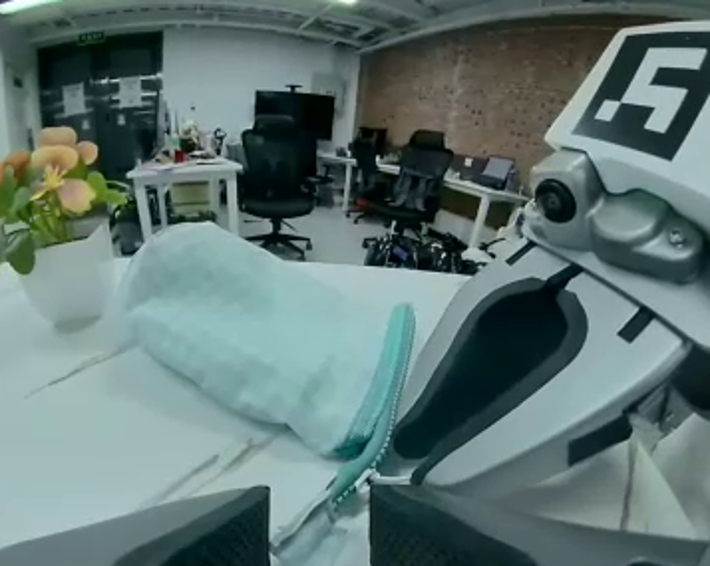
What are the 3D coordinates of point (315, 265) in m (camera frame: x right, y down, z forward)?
(-0.043, -0.020, 0.330)

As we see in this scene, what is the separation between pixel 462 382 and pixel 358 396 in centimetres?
5.0

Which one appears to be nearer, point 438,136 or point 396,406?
point 396,406

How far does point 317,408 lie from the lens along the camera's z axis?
128 mm

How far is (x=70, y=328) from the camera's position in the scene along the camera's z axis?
0.566 feet

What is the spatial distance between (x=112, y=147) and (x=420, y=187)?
4.054 metres

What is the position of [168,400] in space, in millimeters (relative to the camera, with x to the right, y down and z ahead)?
(-102, 61, 135)

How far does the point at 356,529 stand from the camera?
0.305 feet

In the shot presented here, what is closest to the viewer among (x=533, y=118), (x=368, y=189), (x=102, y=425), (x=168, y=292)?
(x=102, y=425)

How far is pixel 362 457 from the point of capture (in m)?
0.114

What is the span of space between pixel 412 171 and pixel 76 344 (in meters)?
2.836

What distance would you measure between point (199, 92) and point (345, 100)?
2.084 metres

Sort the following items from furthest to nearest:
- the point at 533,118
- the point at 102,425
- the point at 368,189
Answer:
the point at 368,189 → the point at 533,118 → the point at 102,425

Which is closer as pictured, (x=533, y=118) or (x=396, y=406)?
(x=396, y=406)

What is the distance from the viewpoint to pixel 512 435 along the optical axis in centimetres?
8.3

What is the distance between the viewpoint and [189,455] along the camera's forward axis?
0.109 meters

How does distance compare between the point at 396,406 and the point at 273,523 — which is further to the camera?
the point at 396,406

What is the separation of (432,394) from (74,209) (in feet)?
0.806

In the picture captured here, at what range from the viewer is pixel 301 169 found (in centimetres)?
244.2

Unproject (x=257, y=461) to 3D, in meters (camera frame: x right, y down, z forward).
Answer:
(-0.043, 0.080, 0.114)

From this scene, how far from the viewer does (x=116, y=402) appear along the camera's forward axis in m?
0.126

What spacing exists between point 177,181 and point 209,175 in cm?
17.1

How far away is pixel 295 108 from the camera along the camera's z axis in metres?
4.121
